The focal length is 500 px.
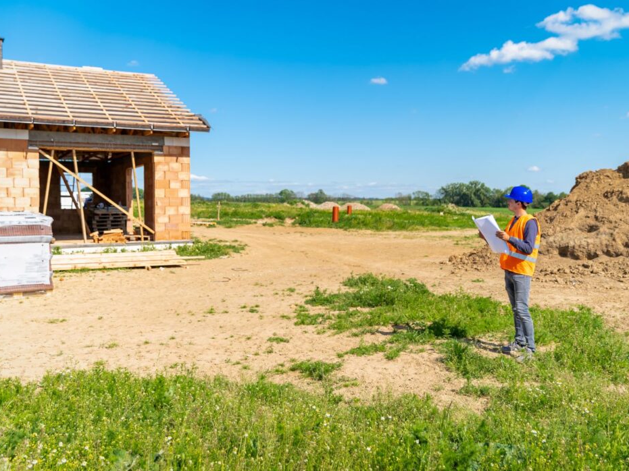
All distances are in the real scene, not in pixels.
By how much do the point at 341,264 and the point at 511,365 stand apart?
388 inches

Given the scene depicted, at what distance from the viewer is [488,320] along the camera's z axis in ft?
26.8

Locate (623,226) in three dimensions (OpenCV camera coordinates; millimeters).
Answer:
(8196, -241, 13205)

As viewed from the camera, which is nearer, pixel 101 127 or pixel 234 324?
pixel 234 324

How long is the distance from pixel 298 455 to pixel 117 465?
1399mm

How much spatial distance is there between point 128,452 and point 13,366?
3.61 m

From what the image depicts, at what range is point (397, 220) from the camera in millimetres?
32404

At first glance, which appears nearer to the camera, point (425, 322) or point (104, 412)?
point (104, 412)

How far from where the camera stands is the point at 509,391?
5.51 m

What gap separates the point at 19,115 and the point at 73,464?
14516 mm

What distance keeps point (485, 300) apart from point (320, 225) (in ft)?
70.0

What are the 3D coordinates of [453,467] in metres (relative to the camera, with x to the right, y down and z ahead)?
(1.09, 1.82, 3.92)

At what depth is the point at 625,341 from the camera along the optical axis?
7401mm

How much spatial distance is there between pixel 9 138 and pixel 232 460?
15.2m

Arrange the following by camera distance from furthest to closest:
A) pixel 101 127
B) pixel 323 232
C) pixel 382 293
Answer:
pixel 323 232 > pixel 101 127 > pixel 382 293

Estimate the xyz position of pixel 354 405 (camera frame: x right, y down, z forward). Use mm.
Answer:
(427, 1816, 5372)

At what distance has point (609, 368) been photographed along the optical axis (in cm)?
625

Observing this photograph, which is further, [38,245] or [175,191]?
[175,191]

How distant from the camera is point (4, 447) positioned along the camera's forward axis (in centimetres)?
411

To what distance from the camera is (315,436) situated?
14.0ft

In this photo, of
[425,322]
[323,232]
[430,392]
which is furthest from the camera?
[323,232]

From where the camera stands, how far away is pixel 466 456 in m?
3.97

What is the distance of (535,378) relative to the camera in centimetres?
602
